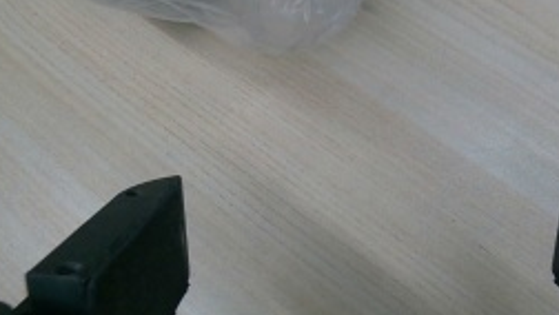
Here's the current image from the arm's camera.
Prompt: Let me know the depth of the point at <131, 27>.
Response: 6.6 inches.

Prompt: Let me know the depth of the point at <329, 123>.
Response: 5.6 inches.

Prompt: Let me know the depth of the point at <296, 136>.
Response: 5.7 inches.

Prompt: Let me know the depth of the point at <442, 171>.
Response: 5.1 inches.

